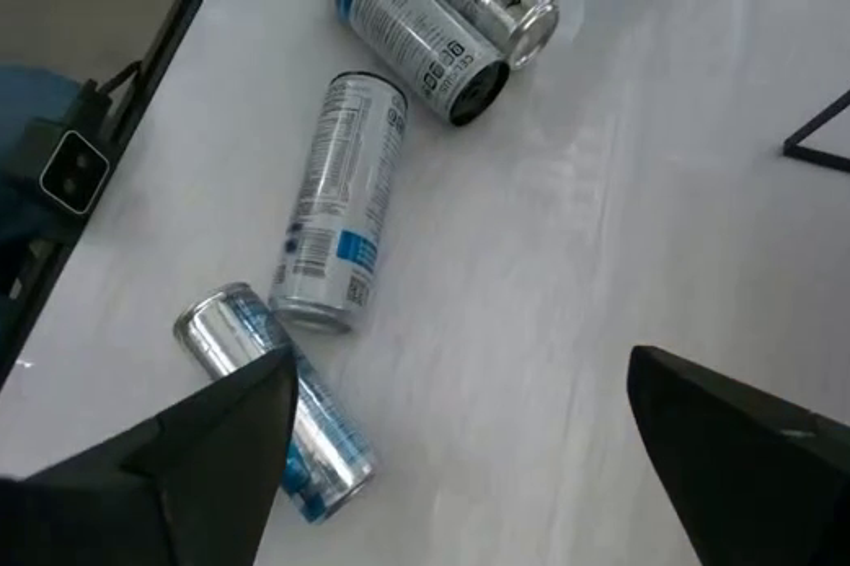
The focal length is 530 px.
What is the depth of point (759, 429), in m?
0.07
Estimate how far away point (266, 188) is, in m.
0.37
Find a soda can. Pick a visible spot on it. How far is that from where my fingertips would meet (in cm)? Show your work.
Where the fingertips would meet: at (466, 381), depth ≈ 10.9 cm
Soda can: at (327, 266), depth ≈ 29.3 cm
Forward = object depth - fingertip depth = 29.3 - 10.9 = 18.4 cm
Right of the fingertips ≈ -5.9 cm
Down from the fingertips ≈ -3.2 cm
Distance = √(forward² + right² + down²) = √(18.4² + (-5.9)² + (-3.2)²) = 19.6 cm
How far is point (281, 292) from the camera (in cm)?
29.5
